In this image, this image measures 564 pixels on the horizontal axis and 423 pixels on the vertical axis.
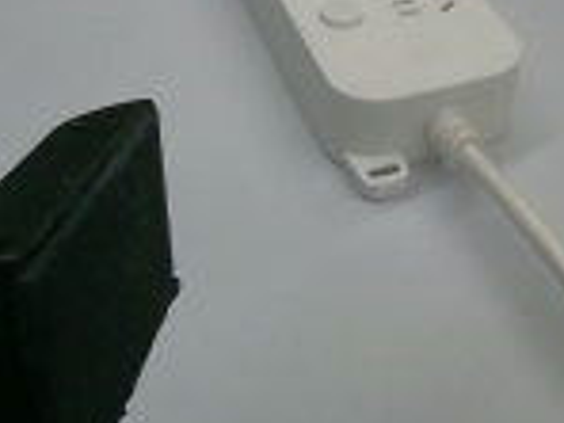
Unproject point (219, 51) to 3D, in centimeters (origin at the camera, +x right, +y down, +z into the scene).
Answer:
(-2.3, -6.1, 32.1)

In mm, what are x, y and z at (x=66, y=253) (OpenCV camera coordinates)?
(-20, 4, 81)

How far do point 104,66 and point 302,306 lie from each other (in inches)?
5.26

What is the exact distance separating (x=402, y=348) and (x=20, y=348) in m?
0.164

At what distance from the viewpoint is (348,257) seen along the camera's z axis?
0.824 ft

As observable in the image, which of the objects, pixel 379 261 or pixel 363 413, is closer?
pixel 363 413

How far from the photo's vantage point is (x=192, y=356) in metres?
0.232

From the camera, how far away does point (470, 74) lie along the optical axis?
10.05 inches

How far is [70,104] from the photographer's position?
0.305 m

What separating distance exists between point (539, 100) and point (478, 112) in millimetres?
46

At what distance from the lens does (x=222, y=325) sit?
9.34 inches

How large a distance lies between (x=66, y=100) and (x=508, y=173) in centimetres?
15.8

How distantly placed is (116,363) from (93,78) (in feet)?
0.775

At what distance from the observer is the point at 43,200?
0.279 ft

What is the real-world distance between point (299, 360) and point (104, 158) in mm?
145

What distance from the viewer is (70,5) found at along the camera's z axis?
1.128ft

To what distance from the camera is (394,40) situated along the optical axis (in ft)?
0.881

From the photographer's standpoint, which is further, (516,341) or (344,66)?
(344,66)

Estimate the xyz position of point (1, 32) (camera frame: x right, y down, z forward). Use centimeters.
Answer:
(-10.8, -7.0, 33.4)

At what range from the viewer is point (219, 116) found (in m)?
0.297

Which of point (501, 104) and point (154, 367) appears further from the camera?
point (501, 104)
